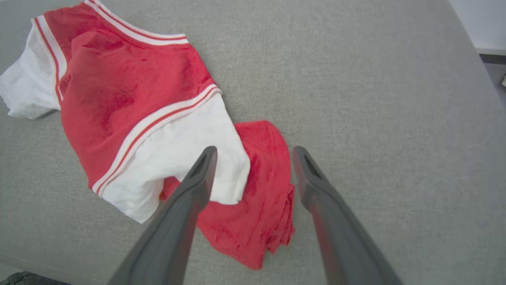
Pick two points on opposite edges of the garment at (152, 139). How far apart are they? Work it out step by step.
True span ≈ 15.5 cm
Opposite edges: (100, 197), (210, 76)
Span in pixels = √((210 − 100)² + (197 − 76)²) = 164 px
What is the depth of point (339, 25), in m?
0.259
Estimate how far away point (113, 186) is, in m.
0.160
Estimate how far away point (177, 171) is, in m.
0.160
